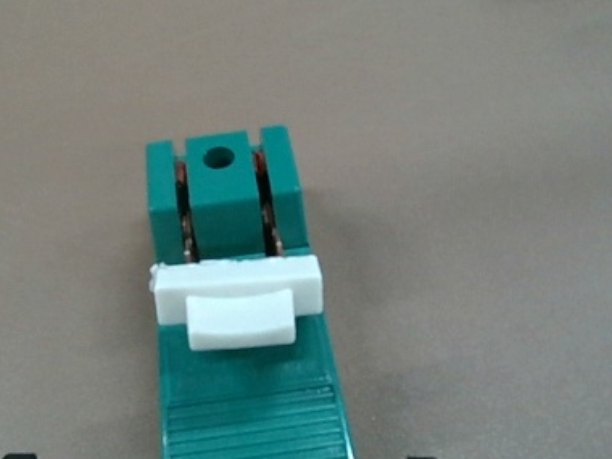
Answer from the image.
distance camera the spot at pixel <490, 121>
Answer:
Its depth is about 25.3 cm.
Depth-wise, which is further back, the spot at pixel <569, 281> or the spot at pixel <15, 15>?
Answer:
Probably the spot at pixel <15, 15>.
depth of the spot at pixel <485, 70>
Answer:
Roughly 27.5 cm from the viewpoint.
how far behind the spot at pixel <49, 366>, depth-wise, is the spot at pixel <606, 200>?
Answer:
Just about 4.2 cm.
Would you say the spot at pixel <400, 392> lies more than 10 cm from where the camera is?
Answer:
Yep
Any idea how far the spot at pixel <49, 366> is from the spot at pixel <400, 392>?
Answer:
Roughly 10.5 cm.
